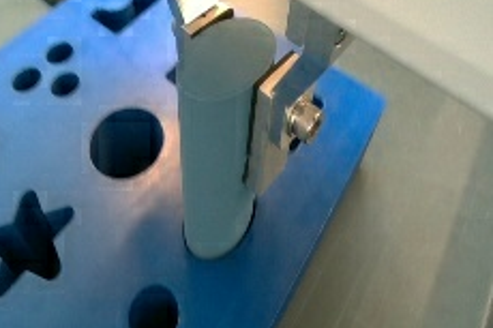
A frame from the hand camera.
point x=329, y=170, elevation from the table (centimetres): 4.8
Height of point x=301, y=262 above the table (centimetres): 4.8
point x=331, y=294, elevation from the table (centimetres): 0.0
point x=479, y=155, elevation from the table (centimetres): 0.0
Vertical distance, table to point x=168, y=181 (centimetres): 4.8
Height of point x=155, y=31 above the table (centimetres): 4.9
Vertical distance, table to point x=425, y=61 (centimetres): 15.3
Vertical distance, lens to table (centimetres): 19.2
